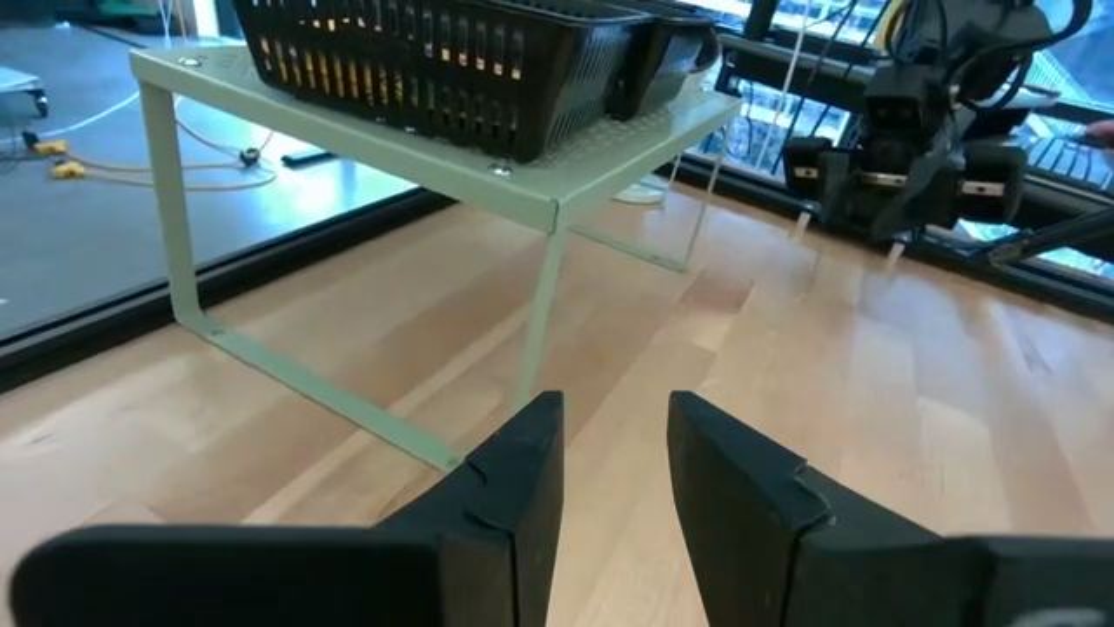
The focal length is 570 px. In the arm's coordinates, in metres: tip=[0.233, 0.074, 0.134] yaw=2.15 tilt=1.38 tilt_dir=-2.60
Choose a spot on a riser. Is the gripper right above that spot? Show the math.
Riser: pixel (523, 190)
Spot straight below the gripper: below the picture
Gap right in the picture ≈ -0.026 m
Gap up in the picture ≈ 0.105 m
Picture right, in the arm's axes = (cos(yaw), sin(yaw)) = (cos(2.15), sin(2.15)) = (-0.547, 0.837)
Picture up, in the arm's axes = (-sin(yaw), cos(yaw)) = (-0.837, -0.547)
Move = gap right × picture right + gap up × picture up = -0.026 × (-0.547, 0.837) + 0.105 × (-0.837, -0.547) = (-0.074, -0.079) m
Goal = tip + move = (0.233, 0.074) + (-0.074, -0.079) = (0.159, -0.005) m
Distance to move = √((-0.074)² + (-0.079)²) = 0.108 m
Lined up (within 0.02 m)? 0.108 ≥ 0.02, so no
